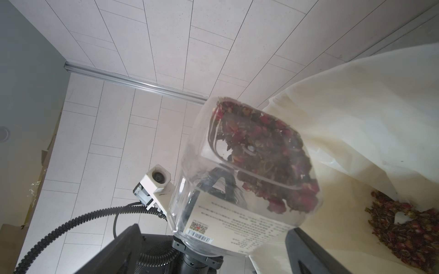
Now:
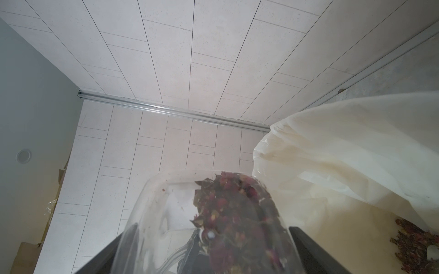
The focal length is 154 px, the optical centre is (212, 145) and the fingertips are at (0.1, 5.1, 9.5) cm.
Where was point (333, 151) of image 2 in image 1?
[326, 122]
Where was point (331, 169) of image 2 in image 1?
[321, 144]
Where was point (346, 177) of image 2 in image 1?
[334, 151]
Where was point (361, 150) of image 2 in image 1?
[351, 119]
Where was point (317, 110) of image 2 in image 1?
[316, 77]
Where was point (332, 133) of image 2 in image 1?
[327, 102]
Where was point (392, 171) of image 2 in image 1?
[375, 139]
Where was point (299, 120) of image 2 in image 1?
[298, 89]
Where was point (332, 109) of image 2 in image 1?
[331, 73]
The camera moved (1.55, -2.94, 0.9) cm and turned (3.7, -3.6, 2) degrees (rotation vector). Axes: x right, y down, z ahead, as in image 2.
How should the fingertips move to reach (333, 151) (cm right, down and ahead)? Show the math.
Same point in image 1: (326, 122)
Lens distortion: small, but non-square pixels can throw off triangulation
Depth by eye ≈ 19.6 cm
Right of the camera = (x - centre x) · depth / focal length = (333 - 212) · 19.6 / 154 = 15.4 cm
Down from the camera = (y - centre y) · depth / focal length = (151 - 145) · 19.6 / 154 = 0.8 cm
From the fingertips = (right, down, depth) - fingertips = (15.4, 0.8, 19.6) - (0.1, 5.1, 9.5) = (15.3, -4.3, 10.1) cm
Between the fingers? no
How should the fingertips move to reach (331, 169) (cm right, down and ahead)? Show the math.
Same point in image 1: (321, 144)
Lens distortion: small, but non-square pixels can throw off triangulation
Depth by eye ≈ 23.9 cm
Right of the camera ≈ 18.5 cm
Down from the camera ≈ 3.5 cm
From the fingertips = (right, down, depth) - fingertips = (18.5, 3.5, 23.9) - (0.1, 5.1, 9.5) = (18.4, -1.6, 14.4) cm
Between the fingers? no
